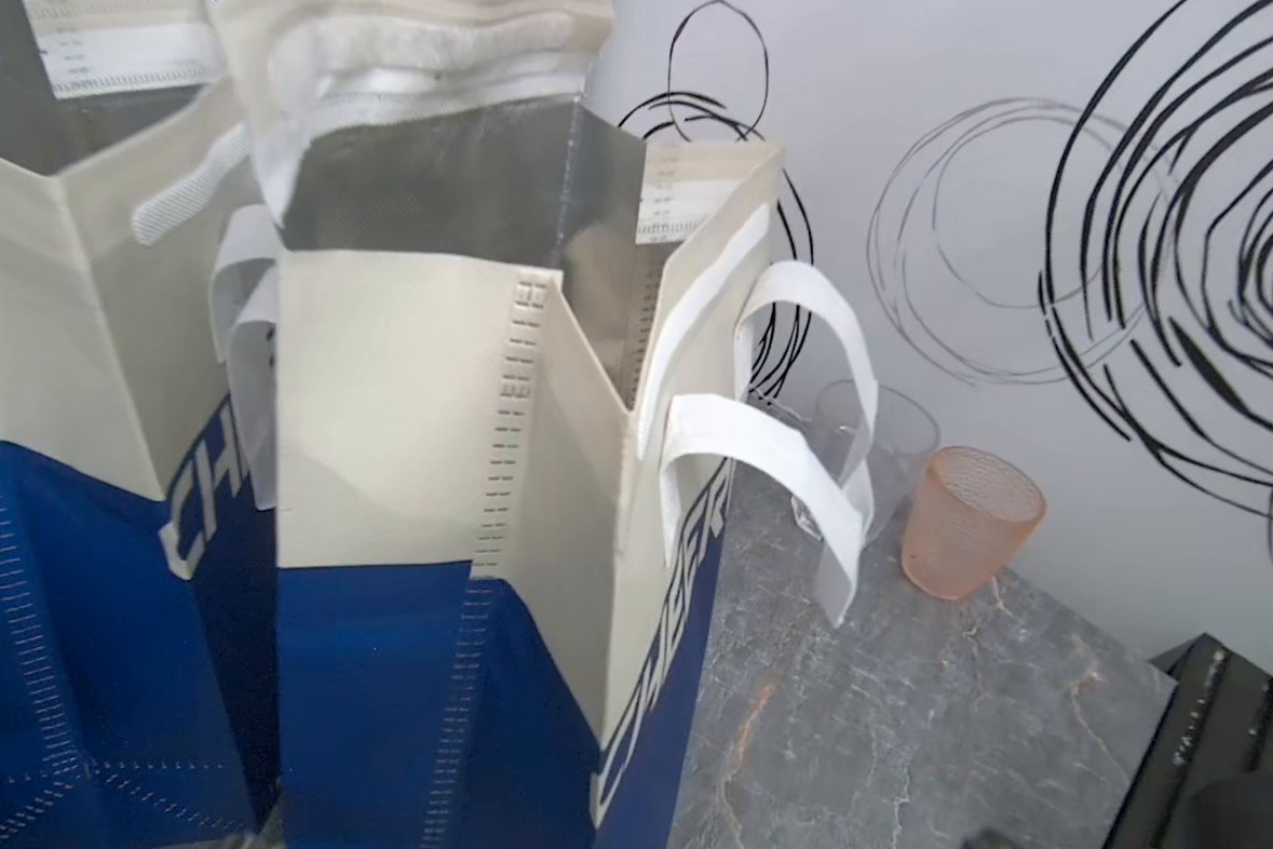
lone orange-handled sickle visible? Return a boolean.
False
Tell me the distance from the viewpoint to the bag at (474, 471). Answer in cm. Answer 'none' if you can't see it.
Around 17 centimetres
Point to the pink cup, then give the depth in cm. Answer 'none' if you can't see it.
(971, 525), 45 centimetres
